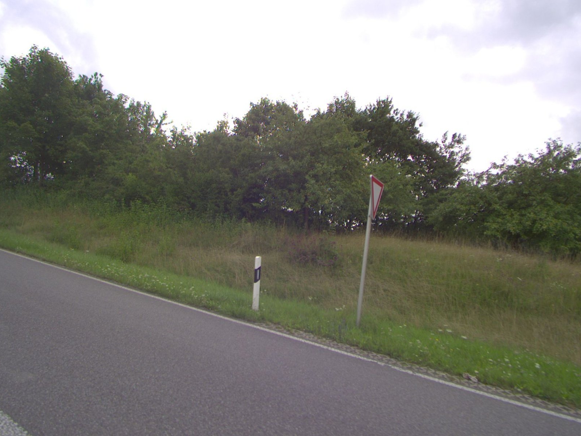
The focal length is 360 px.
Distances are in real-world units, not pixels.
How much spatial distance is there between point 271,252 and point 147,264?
4280 mm

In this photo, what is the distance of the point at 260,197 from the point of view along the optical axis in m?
17.3

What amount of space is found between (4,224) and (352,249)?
55.1ft

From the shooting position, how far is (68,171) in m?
22.4

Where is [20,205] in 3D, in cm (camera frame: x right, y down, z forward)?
(-1523, -68, 1949)

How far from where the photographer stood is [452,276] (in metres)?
10.7

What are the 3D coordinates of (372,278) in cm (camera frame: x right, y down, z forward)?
(241, 171, 1071)

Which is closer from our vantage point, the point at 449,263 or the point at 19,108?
the point at 449,263

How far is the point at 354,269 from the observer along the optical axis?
442 inches

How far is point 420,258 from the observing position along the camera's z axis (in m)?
12.0

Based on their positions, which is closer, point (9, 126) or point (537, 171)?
point (537, 171)

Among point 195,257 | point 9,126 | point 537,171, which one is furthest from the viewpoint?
point 9,126

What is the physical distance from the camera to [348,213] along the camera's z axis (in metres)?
22.1

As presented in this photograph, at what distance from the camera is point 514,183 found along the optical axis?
62.7ft

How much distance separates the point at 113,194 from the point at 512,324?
18.5m

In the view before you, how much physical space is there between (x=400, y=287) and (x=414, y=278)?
91 cm

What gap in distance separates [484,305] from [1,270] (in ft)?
37.9

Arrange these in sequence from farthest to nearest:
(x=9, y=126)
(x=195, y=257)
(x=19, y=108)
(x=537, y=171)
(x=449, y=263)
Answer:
(x=19, y=108), (x=9, y=126), (x=537, y=171), (x=195, y=257), (x=449, y=263)

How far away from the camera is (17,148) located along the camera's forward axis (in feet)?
66.5

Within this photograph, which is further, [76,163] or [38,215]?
[76,163]

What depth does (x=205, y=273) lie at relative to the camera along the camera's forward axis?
11.0 meters

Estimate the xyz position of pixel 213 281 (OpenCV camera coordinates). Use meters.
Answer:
(-2.29, 1.80, 10.39)

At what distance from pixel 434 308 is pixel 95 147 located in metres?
21.7
